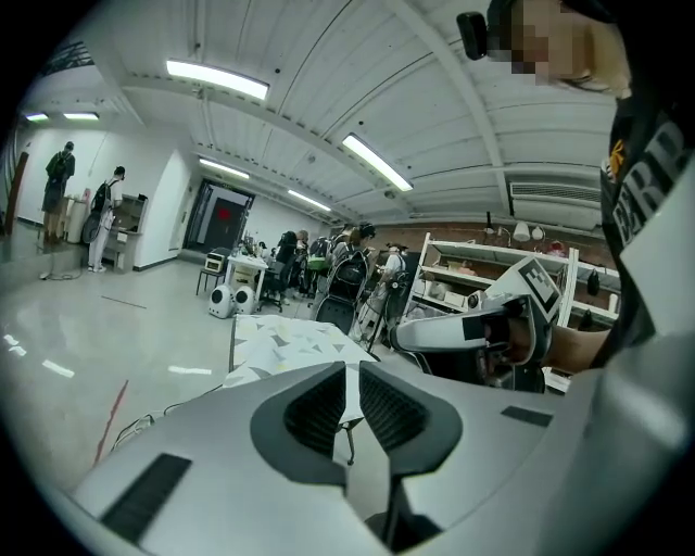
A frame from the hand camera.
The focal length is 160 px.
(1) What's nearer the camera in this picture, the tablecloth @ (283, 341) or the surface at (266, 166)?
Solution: Looks like the tablecloth @ (283, 341).
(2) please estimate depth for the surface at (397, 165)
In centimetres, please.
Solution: About 232.4 centimetres from the camera.
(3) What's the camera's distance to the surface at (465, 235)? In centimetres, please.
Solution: About 259.7 centimetres.
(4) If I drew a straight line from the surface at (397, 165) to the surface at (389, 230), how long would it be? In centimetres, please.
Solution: I get 192.8 centimetres.
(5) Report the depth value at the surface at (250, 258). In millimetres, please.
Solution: Maybe 2800 millimetres.
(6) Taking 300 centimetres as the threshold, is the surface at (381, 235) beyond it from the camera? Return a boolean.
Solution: True
